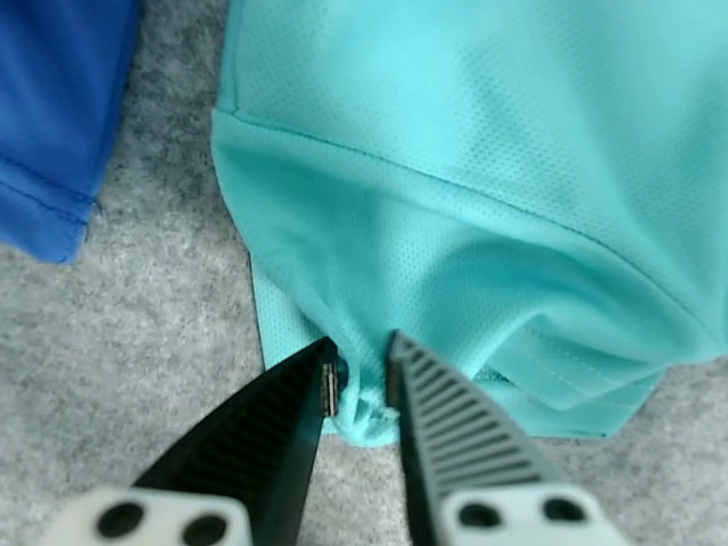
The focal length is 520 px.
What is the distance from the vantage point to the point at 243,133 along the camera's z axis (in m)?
0.116

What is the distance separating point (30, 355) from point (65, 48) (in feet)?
0.289

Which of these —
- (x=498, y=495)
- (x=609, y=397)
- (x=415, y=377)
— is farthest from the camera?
(x=609, y=397)

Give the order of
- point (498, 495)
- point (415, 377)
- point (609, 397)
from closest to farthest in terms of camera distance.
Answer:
point (498, 495)
point (415, 377)
point (609, 397)

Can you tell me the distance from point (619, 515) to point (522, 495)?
4.87 inches

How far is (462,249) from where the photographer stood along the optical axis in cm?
13.1

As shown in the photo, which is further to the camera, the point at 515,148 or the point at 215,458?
the point at 515,148

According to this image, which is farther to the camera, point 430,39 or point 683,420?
point 683,420

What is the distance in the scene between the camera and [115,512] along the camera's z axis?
71 mm

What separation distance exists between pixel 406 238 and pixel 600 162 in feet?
0.162

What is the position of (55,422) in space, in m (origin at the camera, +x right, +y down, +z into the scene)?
(-0.093, 0.048, 0.161)

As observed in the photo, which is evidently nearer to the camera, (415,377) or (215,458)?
(215,458)

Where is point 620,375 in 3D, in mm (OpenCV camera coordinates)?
(72, 29, 142)

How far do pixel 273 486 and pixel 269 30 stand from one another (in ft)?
0.288

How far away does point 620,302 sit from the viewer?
0.132 metres

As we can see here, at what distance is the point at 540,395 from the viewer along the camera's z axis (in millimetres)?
145

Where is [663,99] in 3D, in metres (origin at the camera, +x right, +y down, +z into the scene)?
(0.072, -0.039, 0.120)

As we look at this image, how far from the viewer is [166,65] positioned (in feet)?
0.390

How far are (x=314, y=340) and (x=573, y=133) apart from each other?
0.084m

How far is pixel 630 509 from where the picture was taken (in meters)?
0.171

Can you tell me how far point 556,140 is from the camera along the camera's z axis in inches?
4.78

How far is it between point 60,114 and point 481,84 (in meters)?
0.096

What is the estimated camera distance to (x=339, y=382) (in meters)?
0.130
